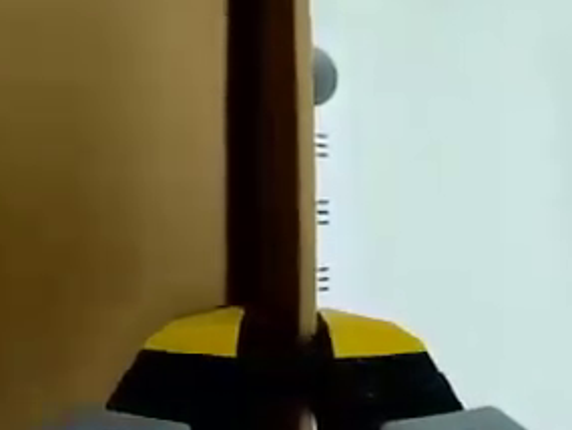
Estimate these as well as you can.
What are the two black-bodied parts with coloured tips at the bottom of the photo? They are the fingers of the gripper.
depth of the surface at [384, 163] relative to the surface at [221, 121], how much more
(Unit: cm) 14.9 centimetres
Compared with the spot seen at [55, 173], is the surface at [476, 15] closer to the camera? No
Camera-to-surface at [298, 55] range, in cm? 10.1 centimetres
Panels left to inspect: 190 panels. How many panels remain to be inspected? 190 panels
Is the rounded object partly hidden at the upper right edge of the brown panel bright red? No, the rounded object is grey.
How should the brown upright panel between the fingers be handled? Grip its edge firmly but gently.
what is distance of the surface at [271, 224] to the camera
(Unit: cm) 11.8 centimetres
